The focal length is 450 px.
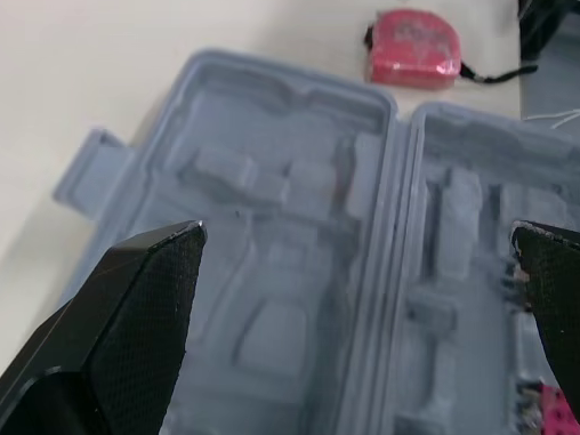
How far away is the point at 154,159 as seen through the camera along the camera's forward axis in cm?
22.8

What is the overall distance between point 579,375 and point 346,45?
0.265 meters

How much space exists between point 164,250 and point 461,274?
16.2 centimetres

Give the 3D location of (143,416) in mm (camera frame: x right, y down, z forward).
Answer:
(-22, 31, 71)

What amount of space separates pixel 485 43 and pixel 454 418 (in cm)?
25.1

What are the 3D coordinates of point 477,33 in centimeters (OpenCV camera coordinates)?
(13.6, -13.3, 31.0)

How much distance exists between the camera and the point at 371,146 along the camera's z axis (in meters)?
0.233

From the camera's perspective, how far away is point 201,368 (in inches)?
7.38

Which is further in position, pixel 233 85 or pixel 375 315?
pixel 233 85

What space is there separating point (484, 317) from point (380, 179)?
81mm

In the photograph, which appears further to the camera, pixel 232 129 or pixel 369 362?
pixel 232 129

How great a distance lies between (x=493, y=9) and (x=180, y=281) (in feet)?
1.114

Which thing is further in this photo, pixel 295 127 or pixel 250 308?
pixel 295 127

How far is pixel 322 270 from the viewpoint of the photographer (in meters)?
0.210

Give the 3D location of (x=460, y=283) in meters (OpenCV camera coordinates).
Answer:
(0.081, 0.031, 0.208)

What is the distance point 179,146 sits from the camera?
238 millimetres

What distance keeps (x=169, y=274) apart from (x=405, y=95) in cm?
23.3

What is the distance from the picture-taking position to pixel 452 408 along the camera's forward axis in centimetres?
18.5

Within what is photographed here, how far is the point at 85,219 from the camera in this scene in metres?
0.225

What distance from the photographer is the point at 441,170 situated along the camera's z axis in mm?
236

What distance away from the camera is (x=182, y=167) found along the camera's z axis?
231mm
